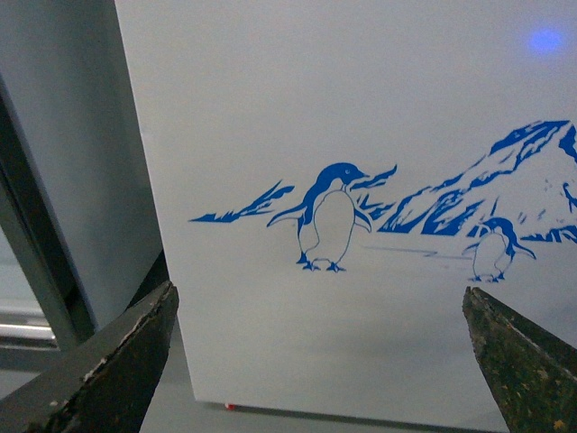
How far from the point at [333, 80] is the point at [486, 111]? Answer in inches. 4.5 inches
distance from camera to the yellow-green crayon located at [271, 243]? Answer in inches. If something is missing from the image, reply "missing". missing
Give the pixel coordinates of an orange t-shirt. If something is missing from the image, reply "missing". missing
